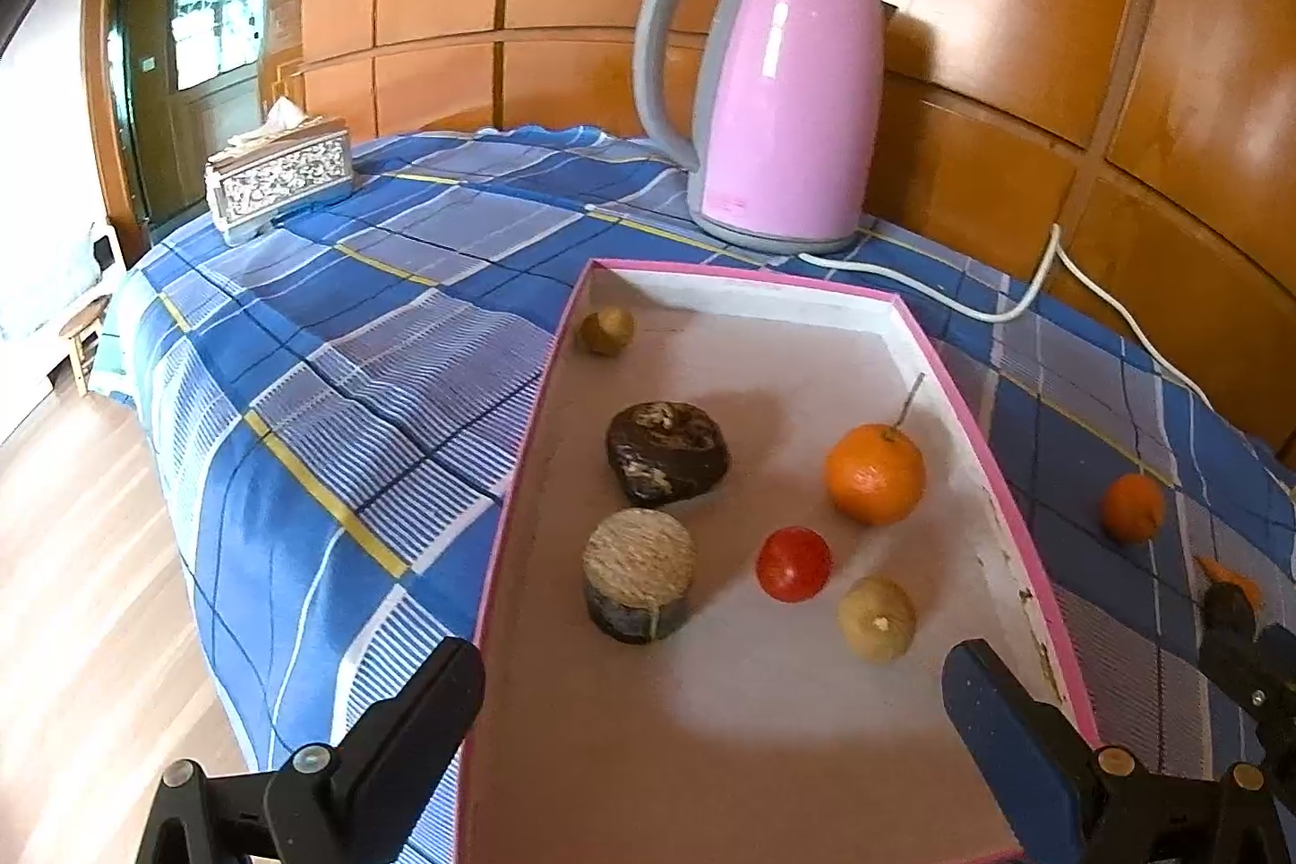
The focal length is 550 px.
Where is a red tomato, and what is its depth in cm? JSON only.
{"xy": [793, 564], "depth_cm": 17.7}
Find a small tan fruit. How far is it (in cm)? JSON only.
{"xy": [878, 612], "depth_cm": 16.6}
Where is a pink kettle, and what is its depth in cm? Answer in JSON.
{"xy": [788, 83], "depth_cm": 30.8}
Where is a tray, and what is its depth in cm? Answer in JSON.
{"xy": [733, 762], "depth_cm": 15.0}
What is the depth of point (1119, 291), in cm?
42.5
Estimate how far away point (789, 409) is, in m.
0.27
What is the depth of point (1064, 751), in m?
0.06
